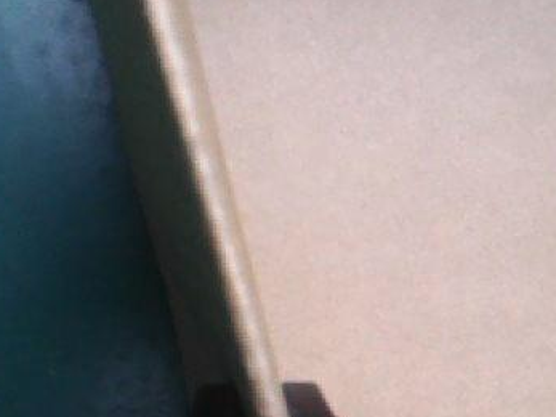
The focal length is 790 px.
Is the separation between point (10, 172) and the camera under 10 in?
Yep
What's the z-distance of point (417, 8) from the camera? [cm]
The depth is 18.3 cm.
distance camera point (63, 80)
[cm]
Roughly 17.7 cm from the viewpoint.
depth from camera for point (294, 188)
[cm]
It's 18.0 cm away.
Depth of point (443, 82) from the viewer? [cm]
It's roughly 18.5 cm from the lens.
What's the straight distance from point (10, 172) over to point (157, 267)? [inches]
Looks like 1.6 in.
